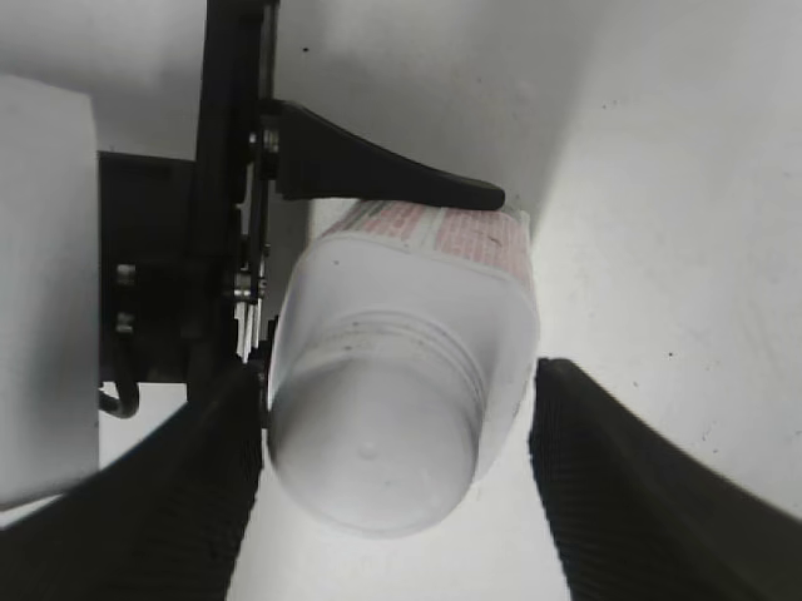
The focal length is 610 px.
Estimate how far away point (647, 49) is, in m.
0.192
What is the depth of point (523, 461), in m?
0.247
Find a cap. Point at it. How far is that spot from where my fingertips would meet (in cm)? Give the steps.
Where the fingertips would meet: pixel (398, 406), depth ≈ 12.1 cm
Cap: pixel (372, 458), depth ≈ 11.0 cm
Forward = object depth - fingertip depth = 11.0 - 12.1 = -1.1 cm
Right of the fingertips ≈ -0.4 cm
Down from the fingertips ≈ 0.7 cm
Total distance = √(forward² + right² + down²) = √((-1.1)² + (-0.4)² + 0.7²) = 1.4 cm
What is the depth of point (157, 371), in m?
0.168
